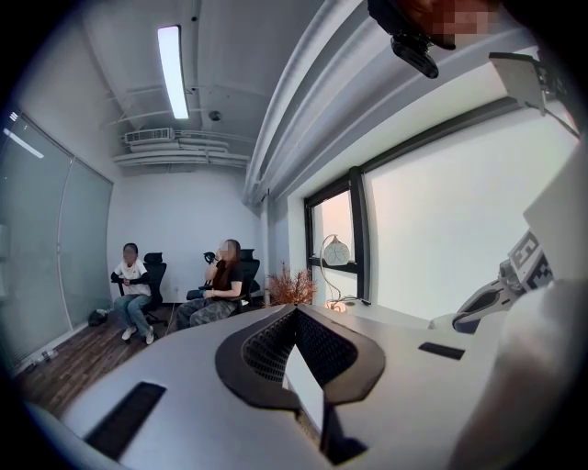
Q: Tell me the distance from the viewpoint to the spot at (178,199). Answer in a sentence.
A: From where the picture was taken, the spot at (178,199) is about 2067 mm away.
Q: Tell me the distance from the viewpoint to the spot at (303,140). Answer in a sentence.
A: From where the picture was taken, the spot at (303,140) is about 1136 mm away.
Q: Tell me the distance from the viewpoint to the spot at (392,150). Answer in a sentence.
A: From where the picture was taken, the spot at (392,150) is about 802 mm away.
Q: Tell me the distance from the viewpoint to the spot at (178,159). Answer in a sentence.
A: From where the picture was taken, the spot at (178,159) is about 1819 mm away.
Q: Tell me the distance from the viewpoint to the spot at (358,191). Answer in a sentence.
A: From where the picture was taken, the spot at (358,191) is about 1098 mm away.
